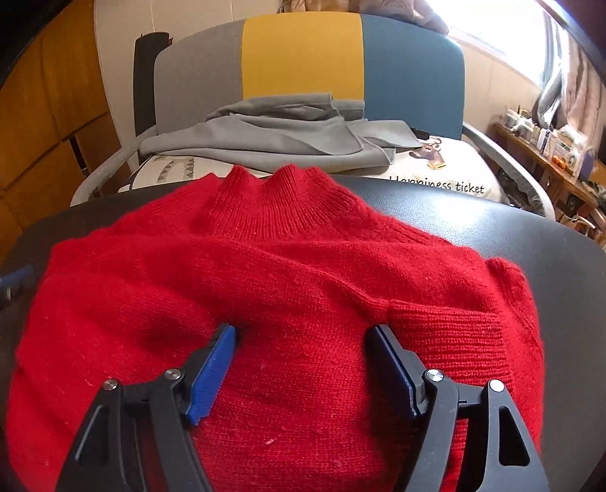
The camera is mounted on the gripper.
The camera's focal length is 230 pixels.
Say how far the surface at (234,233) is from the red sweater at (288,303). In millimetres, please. around 81 mm
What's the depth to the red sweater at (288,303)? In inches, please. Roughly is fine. around 5 in
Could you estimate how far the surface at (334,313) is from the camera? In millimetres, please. around 117 mm
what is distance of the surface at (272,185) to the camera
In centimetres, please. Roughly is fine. around 21 cm
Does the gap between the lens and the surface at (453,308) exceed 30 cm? no
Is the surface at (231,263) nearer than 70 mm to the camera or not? no
